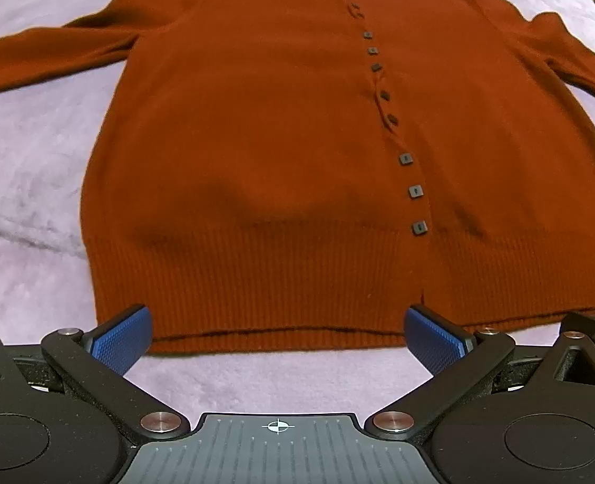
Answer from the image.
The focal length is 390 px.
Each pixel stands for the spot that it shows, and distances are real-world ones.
> Report the point-to-point distance between pixel (x=311, y=269) and pixel (x=158, y=196).
I'd say 11.4 cm.
> Pixel (x=311, y=269) is less than 12 cm from camera, true?
No.
> Compare pixel (x=106, y=84) with pixel (x=158, y=196): which one is closer to the camera?
Pixel (x=158, y=196) is closer.
> Looking at this photo, what's the depth of pixel (x=235, y=339)?
About 23.2 cm.
> Where along the depth axis is pixel (x=96, y=83), counting from the camera?
Somewhere near 32.7 cm.
